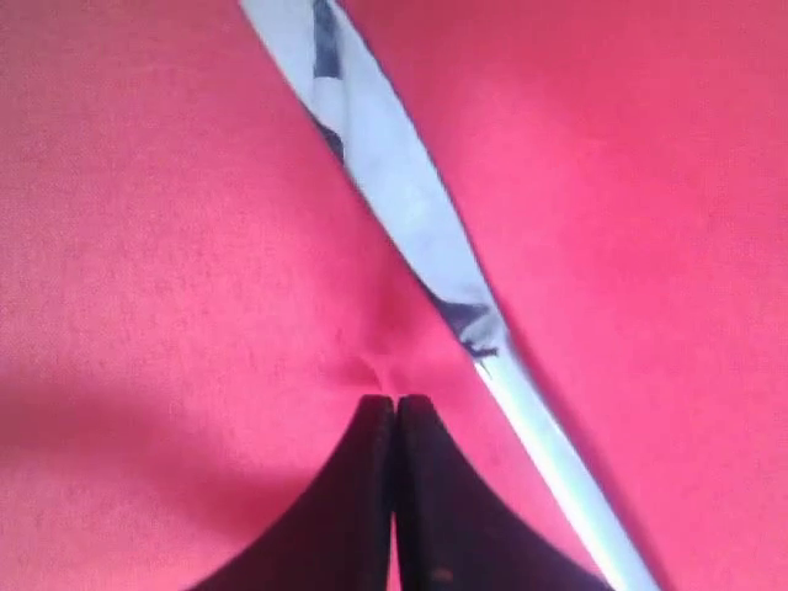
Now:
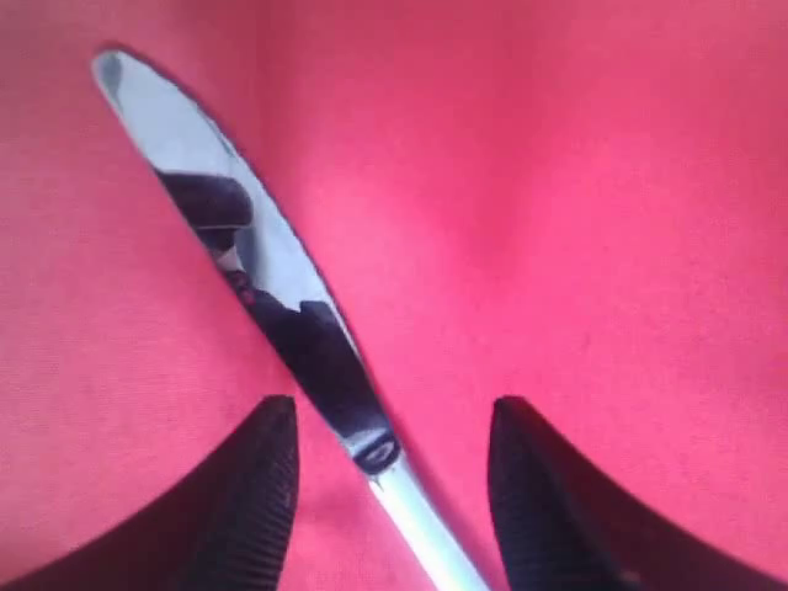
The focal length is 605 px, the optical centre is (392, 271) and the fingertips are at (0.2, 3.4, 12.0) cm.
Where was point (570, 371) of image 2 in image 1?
[691, 257]
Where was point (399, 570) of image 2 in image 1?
[503, 452]
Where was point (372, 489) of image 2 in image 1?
[478, 371]
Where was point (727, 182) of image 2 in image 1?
out of view
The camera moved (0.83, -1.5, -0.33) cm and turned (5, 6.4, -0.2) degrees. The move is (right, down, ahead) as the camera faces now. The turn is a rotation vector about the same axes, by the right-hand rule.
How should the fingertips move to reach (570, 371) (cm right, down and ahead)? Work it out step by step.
In image 1: (691, 257)
Lens distortion: small
Corrected for the turn = (691, 257) rotated by (-5, -6.4, 0.2) degrees = (611, 310)
Shift in y = 310 - 371 = -61 px
Pixels from centre = 310 - 271 = 39 px
Depth = (focal length * move down - pixels from centre * move ahead) / shift = (605 * (-1.5) - 39 * (-0.33)) / (-61) = (-907.5 - (-12.87)) / (-61) = -894.63 / (-61) = 14.7 cm
Right of the camera = (x - centre x) * depth / focal length = (570 - 392) * 14.7 / 605 = 4.3 cm
Down from the camera = (y - centre y) * depth / focal length = (371 - 271) * 14.7 / 605 = 2.4 cm
Offset = (right, down, depth) - fingertips = (4.3, 2.4, 14.7) - (0.2, 3.4, 12.0) = (4.1, -1.0, 2.7) cm
Between the fingers? no
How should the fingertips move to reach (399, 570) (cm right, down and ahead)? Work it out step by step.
In image 1: (503, 452)
Lens distortion: small
Corrected for the turn = (503, 452) rotated by (-5, -6.4, 0.2) degrees = (436, 508)
Shift in y = 508 - 570 = -62 px
Pixels from centre = 508 - 271 = 237 px
Depth = (focal length * move down - pixels from centre * move ahead) / shift = (605 * (-1.5) - 237 * (-0.33)) / (-62) = (-907.5 - (-78.21)) / (-62) = -829.29 / (-62) = 13.4 cm
Right of the camera = (x - centre x) * depth / focal length = (399 - 392) * 13.4 / 605 = 0.2 cm
Down from the camera = (y - centre y) * depth / focal length = (570 - 271) * 13.4 / 605 = 6.6 cm
Offset = (right, down, depth) - fingertips = (0.2, 6.6, 13.4) - (0.2, 3.4, 12.0) = (0.0, 3.2, 1.4) cm
Between the fingers? no
